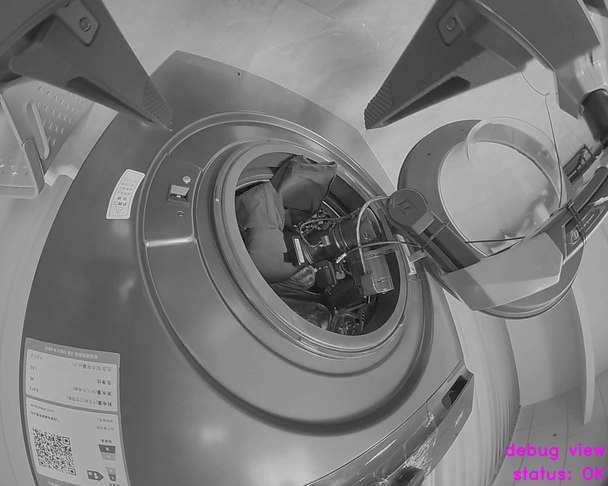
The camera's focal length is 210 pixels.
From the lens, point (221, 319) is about 0.15 m away.
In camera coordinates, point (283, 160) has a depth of 0.34 m.
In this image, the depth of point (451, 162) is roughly 0.39 m.
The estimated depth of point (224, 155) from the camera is 0.23 m.
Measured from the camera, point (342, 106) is 0.58 m away.
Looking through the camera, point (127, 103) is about 0.05 m away.
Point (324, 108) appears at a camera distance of 0.56 m.
